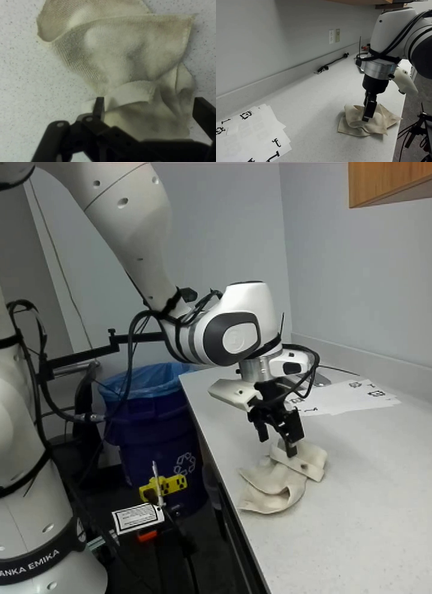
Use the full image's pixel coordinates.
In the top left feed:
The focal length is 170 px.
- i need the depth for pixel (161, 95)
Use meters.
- 0.208 meters.
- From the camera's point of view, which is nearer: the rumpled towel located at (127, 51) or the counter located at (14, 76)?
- The rumpled towel.
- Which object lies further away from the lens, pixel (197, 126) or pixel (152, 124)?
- Pixel (197, 126).
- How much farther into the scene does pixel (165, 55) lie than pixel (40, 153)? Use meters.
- 0.107 meters.
